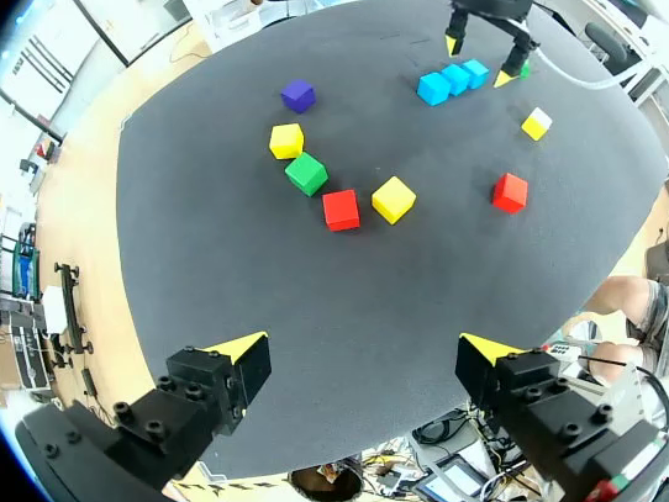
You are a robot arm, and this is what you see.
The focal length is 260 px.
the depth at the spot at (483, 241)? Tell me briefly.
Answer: The spot at (483, 241) appears at a camera distance of 24.3 centimeters.
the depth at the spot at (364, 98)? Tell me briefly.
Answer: The spot at (364, 98) appears at a camera distance of 29.6 centimeters.
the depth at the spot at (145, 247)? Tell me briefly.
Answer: The spot at (145, 247) appears at a camera distance of 30.3 centimeters.
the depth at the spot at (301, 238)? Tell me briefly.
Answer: The spot at (301, 238) appears at a camera distance of 27.1 centimeters.
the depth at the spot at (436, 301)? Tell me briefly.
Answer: The spot at (436, 301) appears at a camera distance of 24.0 centimeters.
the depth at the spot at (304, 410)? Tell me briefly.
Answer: The spot at (304, 410) appears at a camera distance of 23.8 centimeters.
